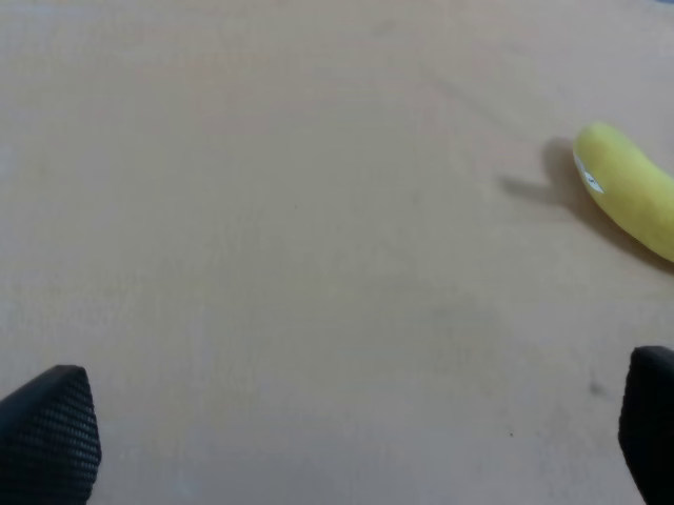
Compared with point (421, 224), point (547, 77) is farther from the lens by 103 mm.
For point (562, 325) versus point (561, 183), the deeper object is point (561, 183).
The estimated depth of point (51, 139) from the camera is 462 mm.
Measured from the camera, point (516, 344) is 410 mm away.
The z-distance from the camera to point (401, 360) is 396 mm.
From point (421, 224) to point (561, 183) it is 121 mm.
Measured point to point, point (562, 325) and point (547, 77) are 245 mm apart.
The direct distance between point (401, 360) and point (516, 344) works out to 76 mm.
